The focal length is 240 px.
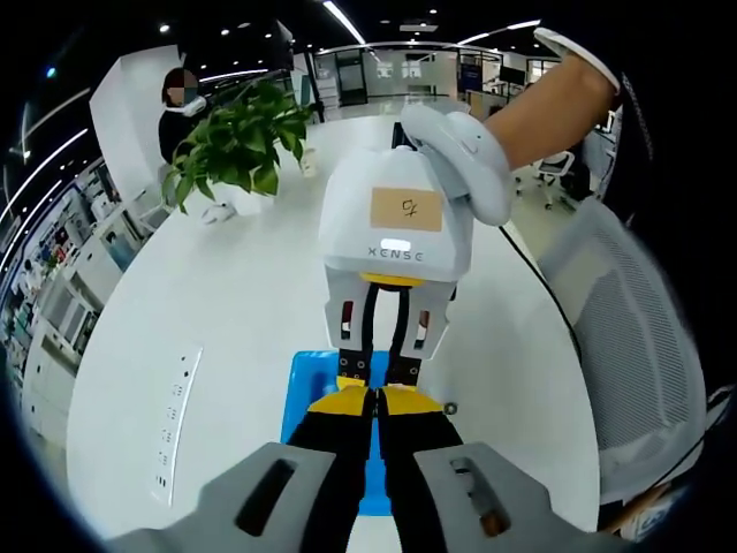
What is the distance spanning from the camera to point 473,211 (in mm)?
96

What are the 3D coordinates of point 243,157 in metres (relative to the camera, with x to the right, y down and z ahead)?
(-0.281, -0.260, 0.422)

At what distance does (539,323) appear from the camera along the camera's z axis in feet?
0.951

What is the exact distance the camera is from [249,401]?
10.12 inches

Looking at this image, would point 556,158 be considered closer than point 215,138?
No

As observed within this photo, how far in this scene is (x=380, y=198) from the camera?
86mm

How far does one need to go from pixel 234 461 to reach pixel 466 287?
408 millimetres

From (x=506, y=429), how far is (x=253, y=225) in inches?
25.07

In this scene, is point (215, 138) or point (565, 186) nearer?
point (215, 138)

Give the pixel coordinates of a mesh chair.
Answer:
(645, 345)

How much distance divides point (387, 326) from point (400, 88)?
6.501 m

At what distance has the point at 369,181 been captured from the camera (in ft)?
0.288

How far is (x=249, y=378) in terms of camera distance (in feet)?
0.919

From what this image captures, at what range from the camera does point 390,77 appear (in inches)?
177.12

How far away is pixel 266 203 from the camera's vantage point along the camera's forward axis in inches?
23.18

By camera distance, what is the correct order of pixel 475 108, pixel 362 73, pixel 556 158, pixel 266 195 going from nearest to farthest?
pixel 266 195
pixel 556 158
pixel 475 108
pixel 362 73

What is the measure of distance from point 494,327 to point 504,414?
0.396 feet

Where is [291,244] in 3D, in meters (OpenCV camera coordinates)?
(-0.165, -0.067, 0.467)
